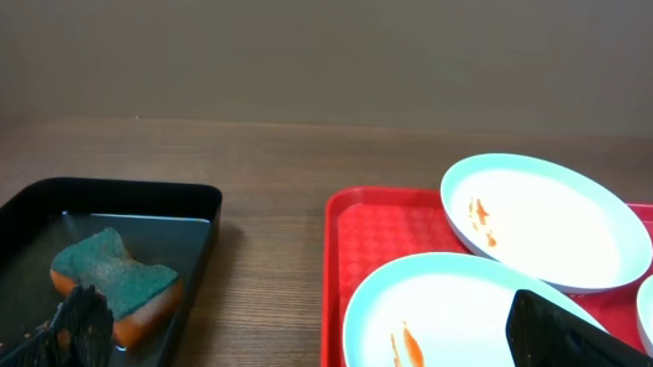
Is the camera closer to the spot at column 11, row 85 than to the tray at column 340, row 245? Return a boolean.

False

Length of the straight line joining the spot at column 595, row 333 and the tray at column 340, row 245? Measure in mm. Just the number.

304

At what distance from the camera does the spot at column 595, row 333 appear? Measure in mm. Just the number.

73

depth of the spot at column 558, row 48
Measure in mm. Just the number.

570

